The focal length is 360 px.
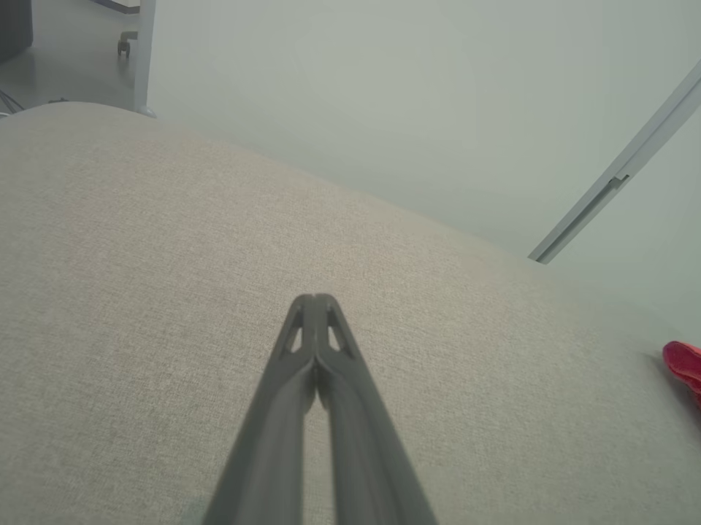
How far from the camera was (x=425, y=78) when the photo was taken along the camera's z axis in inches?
28.86

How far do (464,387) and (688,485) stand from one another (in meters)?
0.25

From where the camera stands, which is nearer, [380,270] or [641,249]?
[380,270]

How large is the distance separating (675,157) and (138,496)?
1068 mm

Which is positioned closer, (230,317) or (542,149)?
(230,317)

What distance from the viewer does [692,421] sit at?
1.309 feet

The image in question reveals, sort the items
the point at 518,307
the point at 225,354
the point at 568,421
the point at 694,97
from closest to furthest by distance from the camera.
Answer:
the point at 225,354, the point at 568,421, the point at 518,307, the point at 694,97

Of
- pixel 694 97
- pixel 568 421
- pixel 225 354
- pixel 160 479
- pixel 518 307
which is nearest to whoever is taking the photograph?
pixel 160 479

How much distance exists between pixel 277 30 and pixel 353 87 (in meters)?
0.18

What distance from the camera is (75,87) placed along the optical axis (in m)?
1.36

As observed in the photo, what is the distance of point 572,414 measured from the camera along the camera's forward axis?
318 millimetres

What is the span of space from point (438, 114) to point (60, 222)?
71.4 cm

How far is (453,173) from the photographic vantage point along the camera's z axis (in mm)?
845

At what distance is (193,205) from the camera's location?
327 mm

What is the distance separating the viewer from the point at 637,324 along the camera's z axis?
0.54 metres

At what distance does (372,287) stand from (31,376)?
256 mm

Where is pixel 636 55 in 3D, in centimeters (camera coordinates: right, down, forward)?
(52.5, -38.1, 68.4)

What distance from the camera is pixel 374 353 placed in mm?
279

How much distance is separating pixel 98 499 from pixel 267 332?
0.434 feet

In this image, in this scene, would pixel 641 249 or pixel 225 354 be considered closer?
pixel 225 354

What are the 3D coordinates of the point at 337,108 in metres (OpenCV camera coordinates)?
(-0.028, -0.330, 0.777)

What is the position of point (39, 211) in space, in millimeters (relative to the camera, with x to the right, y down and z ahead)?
(-240, -41, 255)

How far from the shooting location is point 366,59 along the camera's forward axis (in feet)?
2.36
